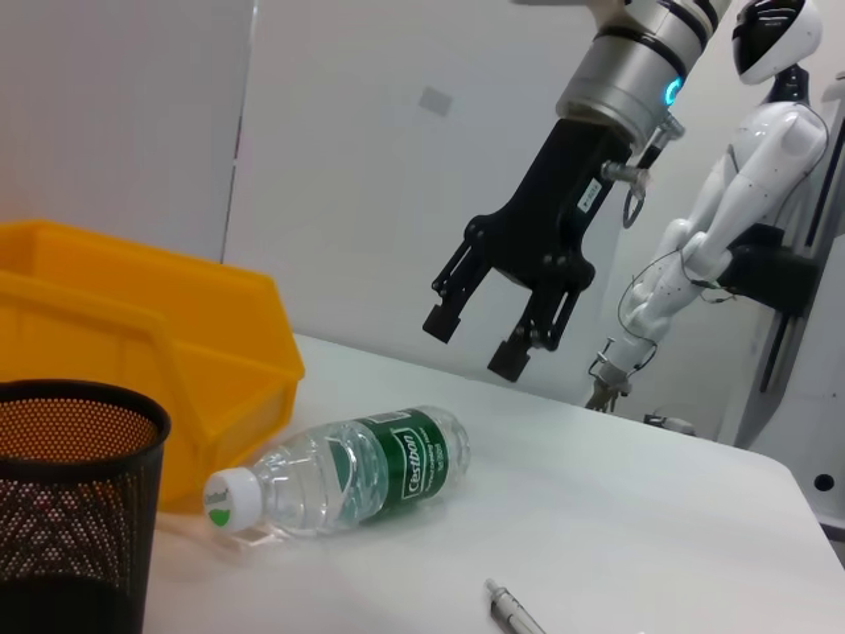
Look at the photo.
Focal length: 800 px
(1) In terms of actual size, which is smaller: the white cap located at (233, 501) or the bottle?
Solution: the white cap
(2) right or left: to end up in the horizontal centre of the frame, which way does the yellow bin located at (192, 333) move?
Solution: right
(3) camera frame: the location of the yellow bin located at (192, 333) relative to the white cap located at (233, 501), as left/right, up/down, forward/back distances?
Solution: left 60 mm, then up 84 mm, then forward 143 mm
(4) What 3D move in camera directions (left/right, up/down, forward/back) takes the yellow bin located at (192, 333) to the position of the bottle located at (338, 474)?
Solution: right 110 mm, then down 78 mm, then back 103 mm
